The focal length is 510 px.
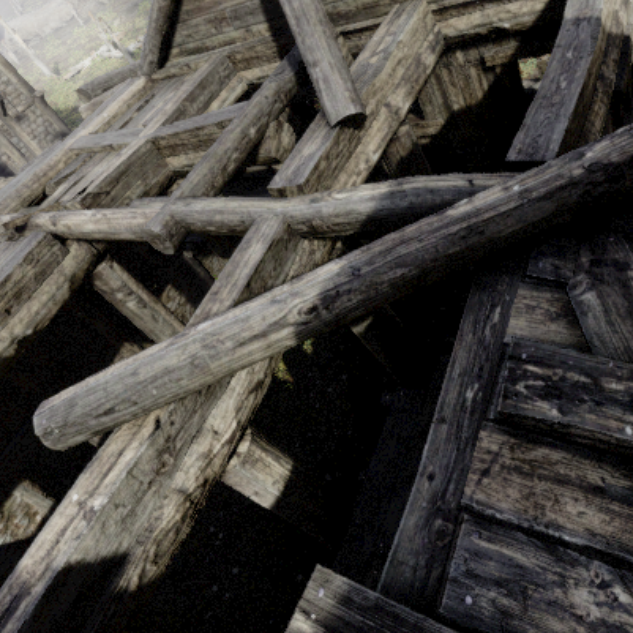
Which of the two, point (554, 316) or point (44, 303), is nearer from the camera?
point (554, 316)

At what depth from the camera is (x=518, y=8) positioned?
6601 millimetres

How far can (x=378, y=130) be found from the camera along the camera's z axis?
6155 millimetres

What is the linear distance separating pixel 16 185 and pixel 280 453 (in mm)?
7133

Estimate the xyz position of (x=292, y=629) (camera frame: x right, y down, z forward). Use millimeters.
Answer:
(-91, 1378, 2281)

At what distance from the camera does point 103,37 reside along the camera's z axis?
119 ft

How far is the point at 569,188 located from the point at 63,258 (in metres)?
6.75

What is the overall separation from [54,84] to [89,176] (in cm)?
3870

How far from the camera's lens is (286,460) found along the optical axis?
509 cm

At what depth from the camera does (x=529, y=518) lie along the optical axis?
2364mm

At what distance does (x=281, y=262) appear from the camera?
4.96 metres

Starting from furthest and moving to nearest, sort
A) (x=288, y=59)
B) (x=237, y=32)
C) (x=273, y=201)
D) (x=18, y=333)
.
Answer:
(x=237, y=32), (x=288, y=59), (x=18, y=333), (x=273, y=201)

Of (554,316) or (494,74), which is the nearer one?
(554,316)

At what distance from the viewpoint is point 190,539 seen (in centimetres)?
989

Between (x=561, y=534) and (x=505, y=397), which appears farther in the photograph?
(x=505, y=397)

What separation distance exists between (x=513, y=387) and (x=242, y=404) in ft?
8.36

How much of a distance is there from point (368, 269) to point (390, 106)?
3.86 meters

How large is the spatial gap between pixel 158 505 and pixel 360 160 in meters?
4.17

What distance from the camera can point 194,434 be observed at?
4.23m

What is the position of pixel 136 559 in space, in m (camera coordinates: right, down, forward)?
(-1.27, 1.75, 3.83)

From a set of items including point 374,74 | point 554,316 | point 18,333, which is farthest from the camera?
point 18,333

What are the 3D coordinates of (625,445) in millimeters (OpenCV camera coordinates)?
(1507, 628, 2322)

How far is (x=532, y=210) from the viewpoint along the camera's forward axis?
3.10 meters
